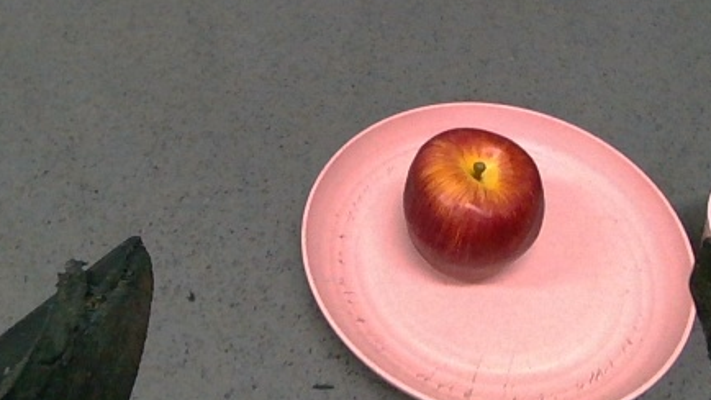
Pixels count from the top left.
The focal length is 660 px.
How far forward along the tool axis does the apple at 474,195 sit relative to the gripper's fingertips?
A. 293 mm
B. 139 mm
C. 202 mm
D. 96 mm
C. 202 mm
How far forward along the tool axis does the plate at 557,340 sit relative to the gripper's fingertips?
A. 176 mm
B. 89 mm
A. 176 mm
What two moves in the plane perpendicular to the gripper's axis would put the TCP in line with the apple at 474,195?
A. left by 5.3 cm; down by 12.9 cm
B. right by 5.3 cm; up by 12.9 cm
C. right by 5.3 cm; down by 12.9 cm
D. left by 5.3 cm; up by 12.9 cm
C. right by 5.3 cm; down by 12.9 cm
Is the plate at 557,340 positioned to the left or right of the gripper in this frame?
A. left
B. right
B. right
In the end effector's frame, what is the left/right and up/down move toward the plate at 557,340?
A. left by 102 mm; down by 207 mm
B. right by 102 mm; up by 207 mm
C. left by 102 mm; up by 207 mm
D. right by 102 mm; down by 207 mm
D. right by 102 mm; down by 207 mm
